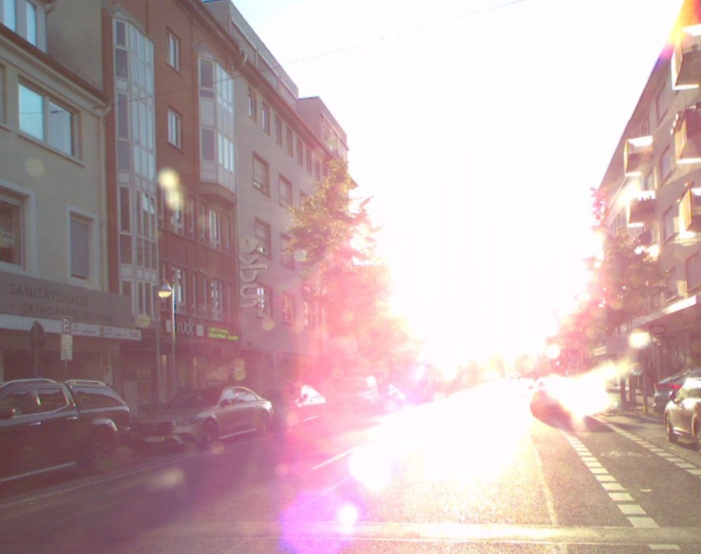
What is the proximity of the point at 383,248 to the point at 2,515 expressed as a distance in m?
20.4

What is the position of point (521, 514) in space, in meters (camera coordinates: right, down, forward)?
(1.98, 2.69, 6.98)

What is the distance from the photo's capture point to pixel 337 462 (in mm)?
12456

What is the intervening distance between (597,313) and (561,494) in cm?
1667

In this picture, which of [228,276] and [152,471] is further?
[228,276]

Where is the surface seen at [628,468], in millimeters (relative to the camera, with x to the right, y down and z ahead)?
(4754, 3197, 10183)

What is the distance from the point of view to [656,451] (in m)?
12.6

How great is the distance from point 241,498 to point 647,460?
24.3ft

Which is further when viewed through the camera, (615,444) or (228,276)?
(228,276)

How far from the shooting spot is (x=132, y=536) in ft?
23.2

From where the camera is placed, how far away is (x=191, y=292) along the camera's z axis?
81.5ft

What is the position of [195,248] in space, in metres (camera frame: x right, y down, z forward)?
(-5.63, -0.92, 25.30)

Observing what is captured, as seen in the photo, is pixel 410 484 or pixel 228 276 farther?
pixel 228 276

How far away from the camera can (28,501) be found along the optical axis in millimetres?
10466

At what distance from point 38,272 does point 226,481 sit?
9.46 meters

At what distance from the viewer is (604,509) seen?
23.1 feet

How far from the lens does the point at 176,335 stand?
23.3 metres

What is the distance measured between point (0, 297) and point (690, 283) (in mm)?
26520

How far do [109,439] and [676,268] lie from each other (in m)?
27.5

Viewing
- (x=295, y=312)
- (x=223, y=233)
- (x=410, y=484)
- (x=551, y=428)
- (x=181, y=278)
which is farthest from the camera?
(x=295, y=312)

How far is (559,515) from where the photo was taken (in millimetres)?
6872

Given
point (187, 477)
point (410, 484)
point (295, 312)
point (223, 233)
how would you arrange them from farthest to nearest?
point (295, 312) > point (223, 233) > point (187, 477) > point (410, 484)

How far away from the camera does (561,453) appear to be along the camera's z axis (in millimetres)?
12533
